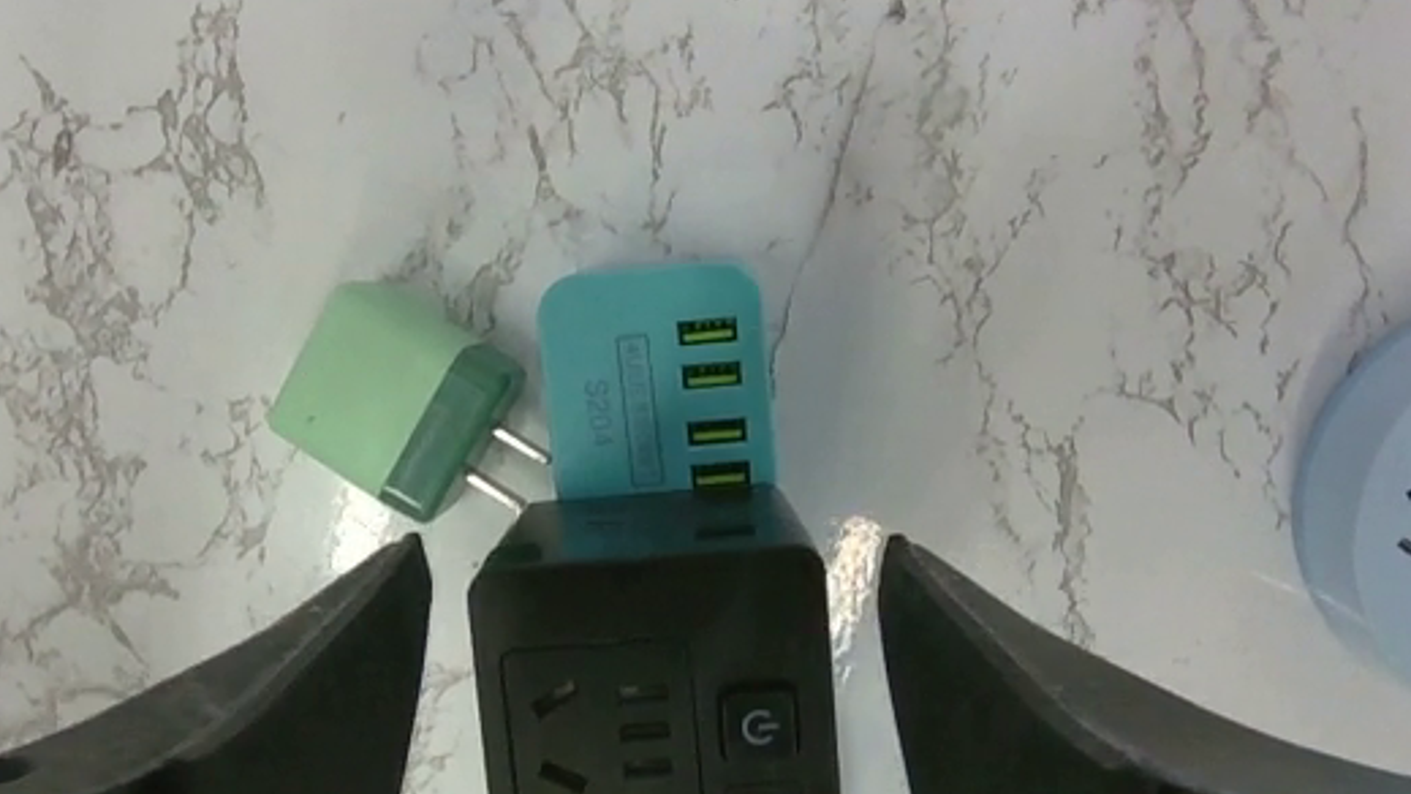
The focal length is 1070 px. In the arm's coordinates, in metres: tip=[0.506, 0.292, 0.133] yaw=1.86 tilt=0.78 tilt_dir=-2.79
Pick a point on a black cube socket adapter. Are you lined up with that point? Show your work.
Black cube socket adapter: at (651, 632)
Going straight down, the gripper lands at: (667, 517)
Offset right in the image ≈ -0.002 m
Offset up in the image ≈ -0.017 m
Image right, in the arm's axes = (cos(yaw), sin(yaw)) = (cos(1.86), sin(1.86)) = (-0.285, 0.958)
Image up, in the arm's axes = (-sin(yaw), cos(yaw)) = (-0.958, -0.285)
Move = offset right × image right + offset up × image up = -0.002 × (-0.285, 0.958) + (-0.017) × (-0.958, -0.285) = (0.017, 0.003) m
Goal = tip + move = (0.506, 0.292) + (0.017, 0.003) = (0.523, 0.295) m
Distance to move = √(0.017² + 0.003²) = 0.017 m
Lined up (within 0.02 m)? 0.017 < 0.02, so yes
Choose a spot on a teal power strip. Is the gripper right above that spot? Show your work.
Teal power strip: at (656, 349)
Going straight down, the gripper lands at: (667, 517)
Offset right in the image ≈ -0.004 m
Offset up in the image ≈ 0.028 m
Image right, in the arm's axes = (cos(yaw), sin(yaw)) = (cos(1.86), sin(1.86)) = (-0.285, 0.958)
Image up, in the arm's axes = (-sin(yaw), cos(yaw)) = (-0.958, -0.285)
Move = offset right × image right + offset up × image up = -0.004 × (-0.285, 0.958) + 0.028 × (-0.958, -0.285) = (-0.026, -0.012) m
Goal = tip + move = (0.506, 0.292) + (-0.026, -0.012) = (0.480, 0.280) m
Distance to move = √((-0.026)² + (-0.012)²) = 0.029 m
Lined up (within 0.02 m)? 0.029 ≥ 0.02, so no
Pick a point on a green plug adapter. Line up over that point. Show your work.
Green plug adapter: at (390, 395)
Going straight down, the gripper lands at: (667, 517)
Offset right in the image ≈ -0.064 m
Offset up in the image ≈ 0.018 m
Image right, in the arm's axes = (cos(yaw), sin(yaw)) = (cos(1.86), sin(1.86)) = (-0.285, 0.958)
Image up, in the arm's axes = (-sin(yaw), cos(yaw)) = (-0.958, -0.285)
Move = offset right × image right + offset up × image up = -0.064 × (-0.285, 0.958) + 0.018 × (-0.958, -0.285) = (0.001, -0.066) m
Goal = tip + move = (0.506, 0.292) + (0.001, -0.066) = (0.507, 0.226) m
Distance to move = √(0.001² + (-0.066)²) = 0.066 m
Lined up already (within 0.02 m)? 0.066 ≥ 0.02, so no
